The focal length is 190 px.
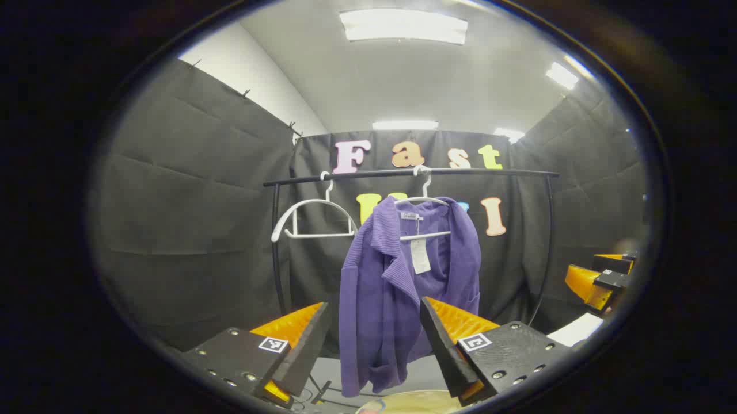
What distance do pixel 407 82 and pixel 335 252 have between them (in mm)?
2415

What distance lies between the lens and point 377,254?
344 mm

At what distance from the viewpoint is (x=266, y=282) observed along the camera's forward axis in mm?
943

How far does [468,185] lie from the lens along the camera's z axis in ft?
3.562

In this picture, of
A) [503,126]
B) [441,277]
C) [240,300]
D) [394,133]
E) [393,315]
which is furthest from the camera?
[503,126]

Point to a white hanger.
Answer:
[425, 197]

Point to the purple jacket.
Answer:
(403, 287)

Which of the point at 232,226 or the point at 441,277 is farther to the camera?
the point at 232,226

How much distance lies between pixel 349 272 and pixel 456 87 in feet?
8.927

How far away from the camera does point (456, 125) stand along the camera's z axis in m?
2.592

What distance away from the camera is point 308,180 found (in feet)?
1.731

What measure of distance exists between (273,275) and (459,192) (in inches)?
53.28

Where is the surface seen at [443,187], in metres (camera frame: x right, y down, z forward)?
(0.498, -0.164, 1.134)

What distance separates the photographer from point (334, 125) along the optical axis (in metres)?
2.931

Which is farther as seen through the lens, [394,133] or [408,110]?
[408,110]

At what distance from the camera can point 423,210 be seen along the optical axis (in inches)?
18.61

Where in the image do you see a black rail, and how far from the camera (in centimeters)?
(410,172), 46.9 centimeters

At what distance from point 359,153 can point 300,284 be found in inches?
45.29

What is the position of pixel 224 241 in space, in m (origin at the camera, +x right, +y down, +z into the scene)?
(-0.753, 0.192, 0.736)

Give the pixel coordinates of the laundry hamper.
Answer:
(411, 403)

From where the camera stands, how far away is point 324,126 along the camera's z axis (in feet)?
9.550
